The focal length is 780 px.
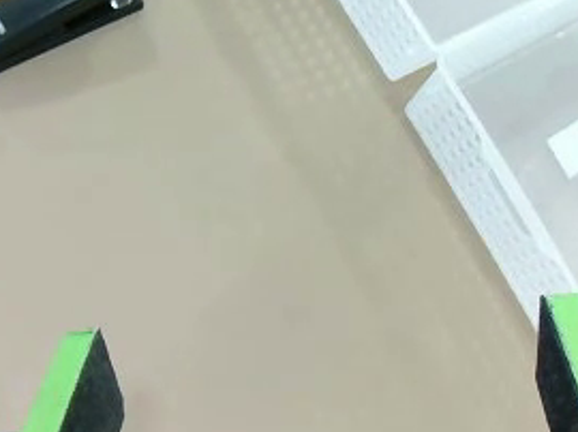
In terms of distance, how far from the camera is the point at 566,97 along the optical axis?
614mm

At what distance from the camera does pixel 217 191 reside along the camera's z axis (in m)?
0.494

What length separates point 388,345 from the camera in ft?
1.661

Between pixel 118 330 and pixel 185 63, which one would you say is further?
pixel 185 63

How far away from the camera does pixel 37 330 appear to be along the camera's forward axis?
43.5cm

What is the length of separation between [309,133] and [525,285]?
18.5 centimetres

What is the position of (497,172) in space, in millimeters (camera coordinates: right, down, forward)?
(133, -26, 483)

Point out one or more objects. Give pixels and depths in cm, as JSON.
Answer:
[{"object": "stapler", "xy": [56, 5], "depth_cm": 44.1}]

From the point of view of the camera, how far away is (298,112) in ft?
1.735

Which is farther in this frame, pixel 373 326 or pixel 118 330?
pixel 373 326

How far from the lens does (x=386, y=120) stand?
0.551 m

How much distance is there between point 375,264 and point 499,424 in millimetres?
145

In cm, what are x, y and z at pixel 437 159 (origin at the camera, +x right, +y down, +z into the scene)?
(10.7, -3.9, 55.1)

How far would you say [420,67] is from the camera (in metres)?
0.572

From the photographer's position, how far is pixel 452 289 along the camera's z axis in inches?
20.96

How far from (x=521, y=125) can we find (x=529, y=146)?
0.060 feet

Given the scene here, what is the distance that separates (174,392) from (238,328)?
0.057m

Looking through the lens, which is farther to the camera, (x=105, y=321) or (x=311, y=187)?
(x=311, y=187)
